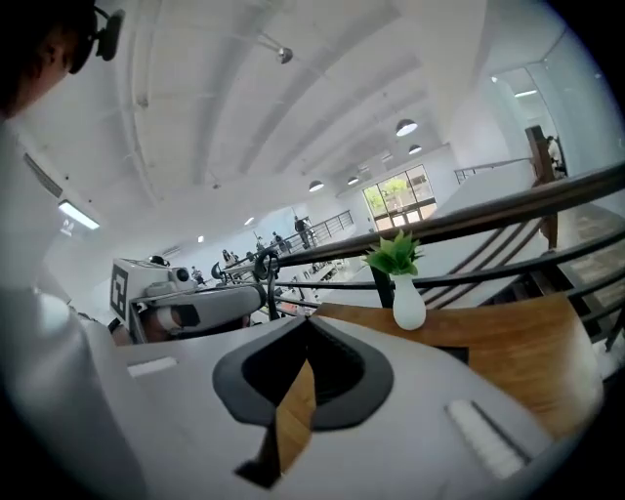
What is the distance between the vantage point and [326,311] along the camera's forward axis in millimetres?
747

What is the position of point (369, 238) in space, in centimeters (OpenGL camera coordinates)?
(25.6, 3.9, -60.2)

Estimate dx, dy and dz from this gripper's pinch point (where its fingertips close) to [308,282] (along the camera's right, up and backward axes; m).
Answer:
(-0.003, -0.204, -0.969)

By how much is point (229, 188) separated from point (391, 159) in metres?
6.639

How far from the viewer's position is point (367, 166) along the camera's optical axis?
20.021ft

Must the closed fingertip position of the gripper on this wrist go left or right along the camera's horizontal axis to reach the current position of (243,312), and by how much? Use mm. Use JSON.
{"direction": "left", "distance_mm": 57}

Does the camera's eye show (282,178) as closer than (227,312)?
No

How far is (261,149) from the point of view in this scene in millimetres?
3935

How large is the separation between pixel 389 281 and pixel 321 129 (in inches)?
202.29

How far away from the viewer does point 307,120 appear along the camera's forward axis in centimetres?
340.5

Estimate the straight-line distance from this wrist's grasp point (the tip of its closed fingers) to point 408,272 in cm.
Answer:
38.6

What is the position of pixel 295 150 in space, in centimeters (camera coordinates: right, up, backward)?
(-50.0, 347.7, -472.9)

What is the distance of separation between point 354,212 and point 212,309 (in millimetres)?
8287

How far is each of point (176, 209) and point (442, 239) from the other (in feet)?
19.131

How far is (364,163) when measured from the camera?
613.9 cm

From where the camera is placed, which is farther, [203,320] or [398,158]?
[398,158]

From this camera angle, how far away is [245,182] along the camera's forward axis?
16.080ft

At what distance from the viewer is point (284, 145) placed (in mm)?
4261

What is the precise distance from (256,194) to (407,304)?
5830mm

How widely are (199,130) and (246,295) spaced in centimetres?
390.6

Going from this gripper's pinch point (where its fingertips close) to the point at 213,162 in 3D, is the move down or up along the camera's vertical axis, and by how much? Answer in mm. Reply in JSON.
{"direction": "up", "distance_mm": 2470}

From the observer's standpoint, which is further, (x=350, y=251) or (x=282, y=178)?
(x=282, y=178)

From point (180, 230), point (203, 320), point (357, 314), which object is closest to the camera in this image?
point (203, 320)

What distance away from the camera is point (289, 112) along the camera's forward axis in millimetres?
2877

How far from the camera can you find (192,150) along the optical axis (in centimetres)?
257.0

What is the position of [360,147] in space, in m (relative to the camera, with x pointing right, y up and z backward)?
(2.203, 4.293, -5.452)

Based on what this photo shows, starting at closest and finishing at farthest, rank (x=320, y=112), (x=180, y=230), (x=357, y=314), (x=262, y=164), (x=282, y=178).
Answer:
(x=357, y=314) < (x=320, y=112) < (x=180, y=230) < (x=262, y=164) < (x=282, y=178)
